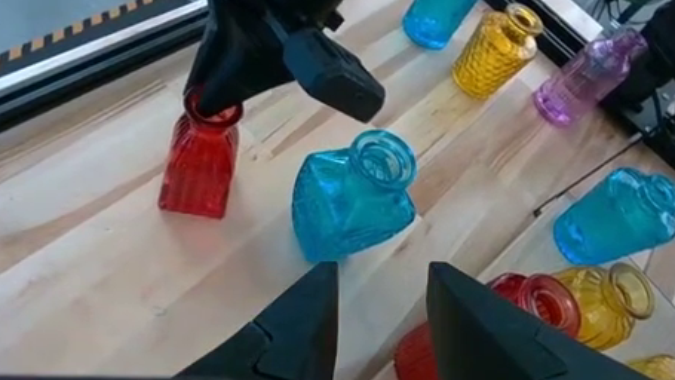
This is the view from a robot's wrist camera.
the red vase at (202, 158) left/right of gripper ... left
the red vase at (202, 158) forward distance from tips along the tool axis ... 22.0 cm
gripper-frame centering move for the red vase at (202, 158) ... left by 10.8 cm / down by 2.9 cm
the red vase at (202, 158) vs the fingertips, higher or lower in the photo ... higher
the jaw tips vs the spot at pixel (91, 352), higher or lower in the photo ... higher
